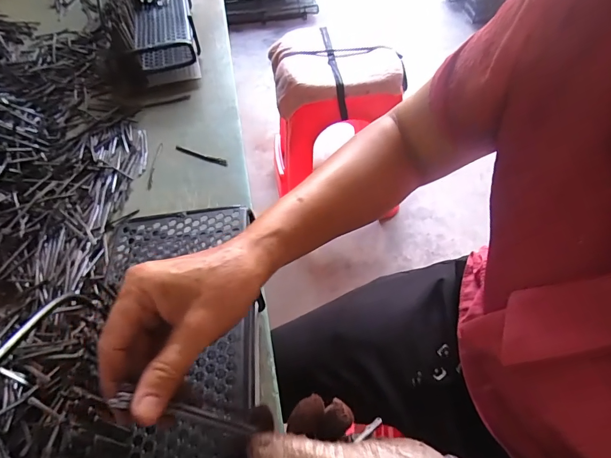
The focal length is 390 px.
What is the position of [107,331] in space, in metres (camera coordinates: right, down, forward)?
(-0.112, 0.058, 0.220)

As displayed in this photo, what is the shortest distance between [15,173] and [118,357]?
1.638 ft

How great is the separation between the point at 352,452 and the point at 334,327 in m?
0.258

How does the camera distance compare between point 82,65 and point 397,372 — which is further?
point 82,65

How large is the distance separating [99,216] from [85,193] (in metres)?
0.051

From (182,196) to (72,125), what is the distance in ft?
0.897

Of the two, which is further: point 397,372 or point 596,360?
point 397,372

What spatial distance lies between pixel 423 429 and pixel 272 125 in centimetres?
147.9

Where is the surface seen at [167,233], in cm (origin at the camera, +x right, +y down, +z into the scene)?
(-14.8, 0.4, 41.8)

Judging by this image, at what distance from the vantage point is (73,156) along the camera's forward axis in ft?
1.962

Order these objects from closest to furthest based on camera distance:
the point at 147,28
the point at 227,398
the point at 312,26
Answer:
the point at 227,398
the point at 147,28
the point at 312,26

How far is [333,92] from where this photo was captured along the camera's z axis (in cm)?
95.7

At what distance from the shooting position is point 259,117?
1.700 m

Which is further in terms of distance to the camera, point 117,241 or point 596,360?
point 117,241

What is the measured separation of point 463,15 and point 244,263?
252.6 centimetres

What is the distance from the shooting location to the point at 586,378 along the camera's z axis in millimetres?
235

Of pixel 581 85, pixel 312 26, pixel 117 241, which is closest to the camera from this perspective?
pixel 581 85

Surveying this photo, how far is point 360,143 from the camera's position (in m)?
0.365

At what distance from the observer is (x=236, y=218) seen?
42.1cm

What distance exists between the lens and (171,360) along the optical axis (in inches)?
8.77

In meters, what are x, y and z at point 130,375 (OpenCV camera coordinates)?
(-0.101, 0.084, 0.224)

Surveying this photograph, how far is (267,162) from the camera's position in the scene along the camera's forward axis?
4.960 ft

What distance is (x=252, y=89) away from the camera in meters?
1.807
